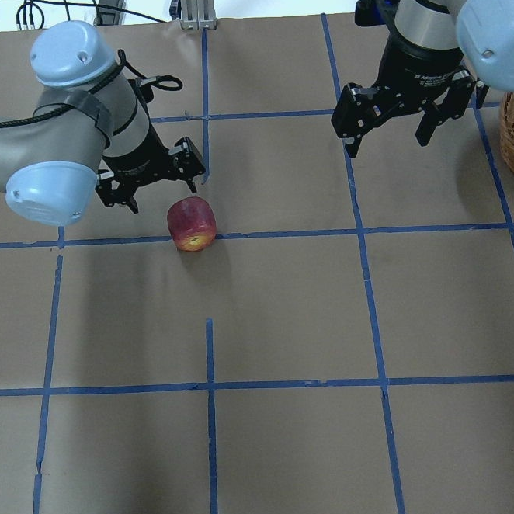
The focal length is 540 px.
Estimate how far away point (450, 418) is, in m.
0.748
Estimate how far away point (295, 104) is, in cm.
98.5
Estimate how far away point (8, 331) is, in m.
0.834
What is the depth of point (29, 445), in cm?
76.6
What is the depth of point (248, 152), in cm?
94.2
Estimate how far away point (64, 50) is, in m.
0.515
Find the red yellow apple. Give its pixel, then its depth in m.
(191, 220), 0.827 m
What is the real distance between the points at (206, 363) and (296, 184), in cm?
33.8
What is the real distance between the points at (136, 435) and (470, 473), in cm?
45.7
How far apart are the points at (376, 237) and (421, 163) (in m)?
0.166
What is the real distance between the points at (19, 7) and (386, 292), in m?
0.990
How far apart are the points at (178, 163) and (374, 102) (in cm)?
26.6
